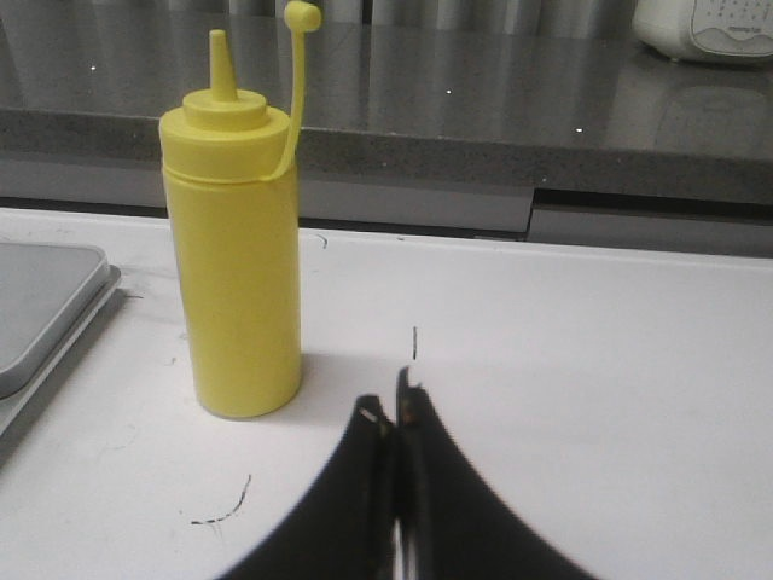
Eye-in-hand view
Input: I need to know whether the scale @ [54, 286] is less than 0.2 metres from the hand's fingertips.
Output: No.
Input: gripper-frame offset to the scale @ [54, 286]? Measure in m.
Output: The fingertips will meet the scale @ [54, 286] after a gripper-frame move of 0.211 metres to the left, 0.068 metres down and 0.252 metres forward.
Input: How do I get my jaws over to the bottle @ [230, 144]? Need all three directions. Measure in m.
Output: Estimate: 0.070 metres to the left, 0.034 metres up and 0.161 metres forward.
